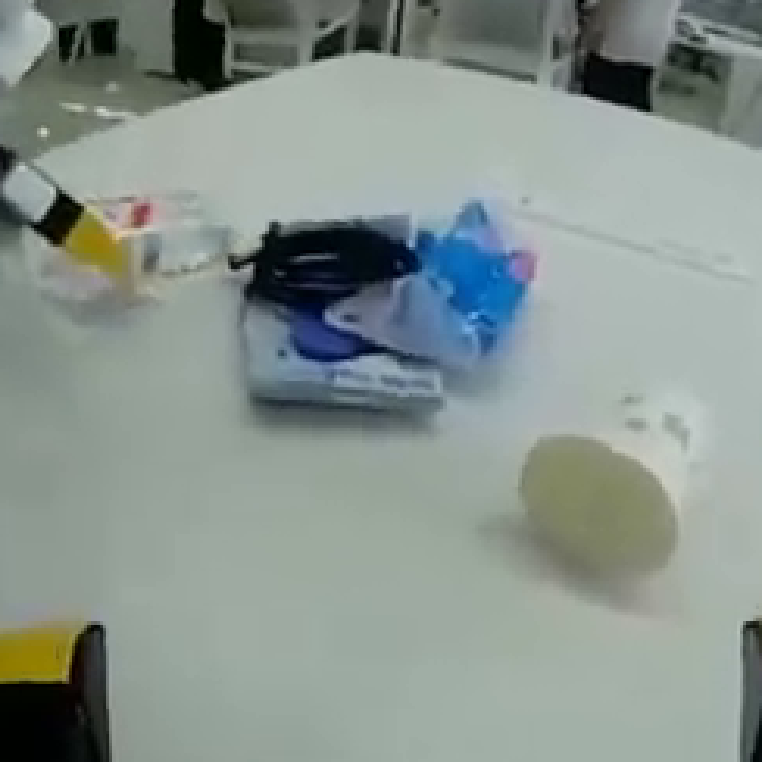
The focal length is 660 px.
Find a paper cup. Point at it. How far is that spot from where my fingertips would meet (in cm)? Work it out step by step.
Where the fingertips would meet: at (474, 616), depth ≈ 12.8 cm
Paper cup: at (601, 491), depth ≈ 26.6 cm
Ahead = object depth - fingertip depth = 26.6 - 12.8 = 13.8 cm
Right of the fingertips ≈ 6.5 cm
Down from the fingertips ≈ 0.6 cm
Total distance = √(ahead² + right² + down²) = √(13.8² + 6.5² + 0.6²) = 15.3 cm
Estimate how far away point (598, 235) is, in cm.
58.8
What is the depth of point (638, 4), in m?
2.397
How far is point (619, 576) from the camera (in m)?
0.276
